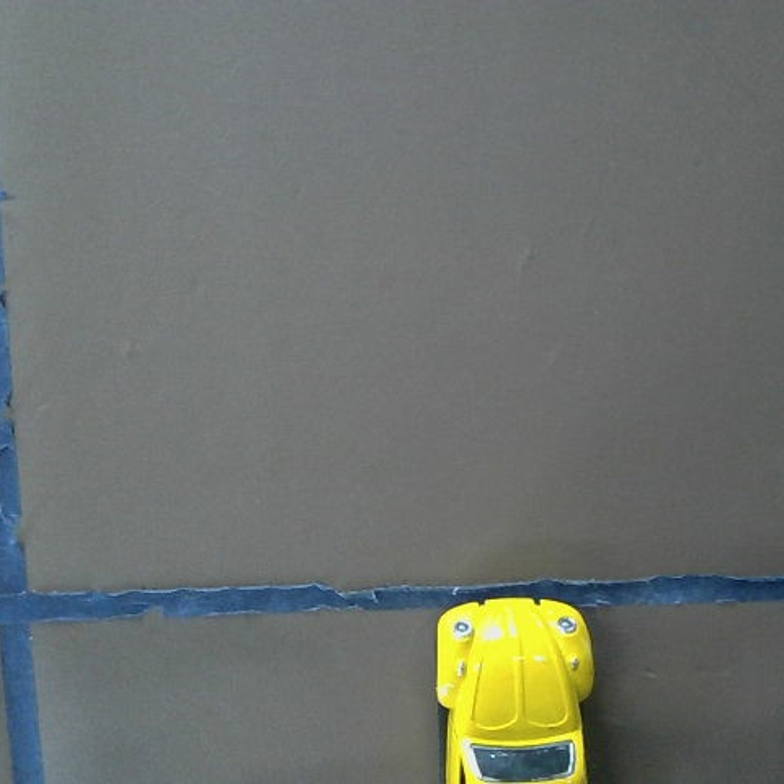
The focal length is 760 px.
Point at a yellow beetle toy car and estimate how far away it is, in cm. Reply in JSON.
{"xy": [513, 657], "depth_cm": 22.2}
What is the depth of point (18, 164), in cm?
22.9
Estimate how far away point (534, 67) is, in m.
0.231
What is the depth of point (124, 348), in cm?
23.6
